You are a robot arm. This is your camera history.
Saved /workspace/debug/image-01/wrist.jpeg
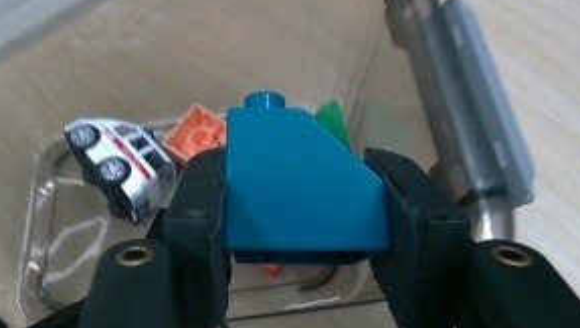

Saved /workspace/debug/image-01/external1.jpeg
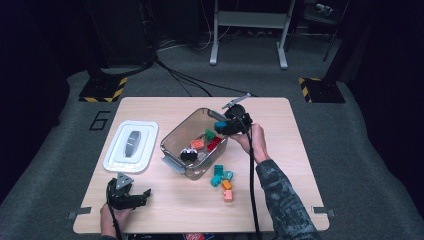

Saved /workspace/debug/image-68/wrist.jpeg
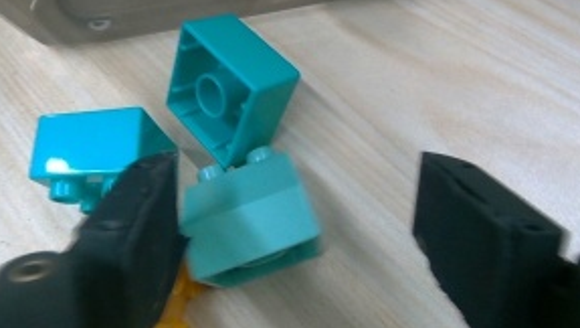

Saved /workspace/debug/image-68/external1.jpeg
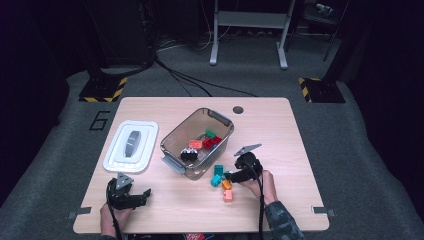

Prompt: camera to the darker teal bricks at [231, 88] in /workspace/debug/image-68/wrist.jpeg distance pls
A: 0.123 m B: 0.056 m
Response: A

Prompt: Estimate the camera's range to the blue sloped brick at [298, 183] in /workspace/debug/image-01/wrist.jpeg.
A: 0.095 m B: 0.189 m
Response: A

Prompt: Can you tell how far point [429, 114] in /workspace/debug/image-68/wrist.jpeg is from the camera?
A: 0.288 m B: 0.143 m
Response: B

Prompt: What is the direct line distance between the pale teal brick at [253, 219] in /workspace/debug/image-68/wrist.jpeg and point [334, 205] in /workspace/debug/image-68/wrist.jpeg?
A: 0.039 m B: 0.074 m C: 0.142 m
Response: A

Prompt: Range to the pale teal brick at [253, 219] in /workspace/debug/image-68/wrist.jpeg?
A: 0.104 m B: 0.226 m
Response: A

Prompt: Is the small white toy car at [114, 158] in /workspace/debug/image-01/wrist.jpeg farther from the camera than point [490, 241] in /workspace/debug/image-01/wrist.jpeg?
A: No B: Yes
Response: B

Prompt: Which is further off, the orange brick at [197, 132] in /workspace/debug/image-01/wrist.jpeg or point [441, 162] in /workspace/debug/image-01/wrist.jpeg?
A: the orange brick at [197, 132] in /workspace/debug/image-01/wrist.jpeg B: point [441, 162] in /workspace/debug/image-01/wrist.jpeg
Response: A

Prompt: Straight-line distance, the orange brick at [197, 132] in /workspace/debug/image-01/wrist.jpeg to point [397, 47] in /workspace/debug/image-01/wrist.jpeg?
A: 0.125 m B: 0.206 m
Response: A

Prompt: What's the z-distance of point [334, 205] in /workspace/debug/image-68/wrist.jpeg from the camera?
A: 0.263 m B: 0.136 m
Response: B

